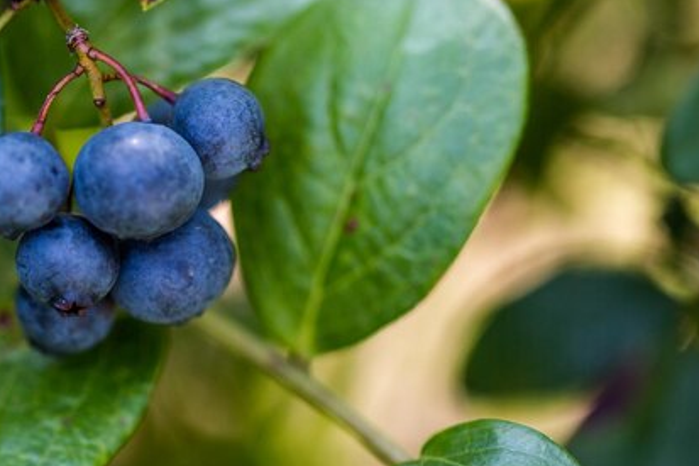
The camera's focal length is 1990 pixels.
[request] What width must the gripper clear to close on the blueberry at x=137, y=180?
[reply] 1.3 cm
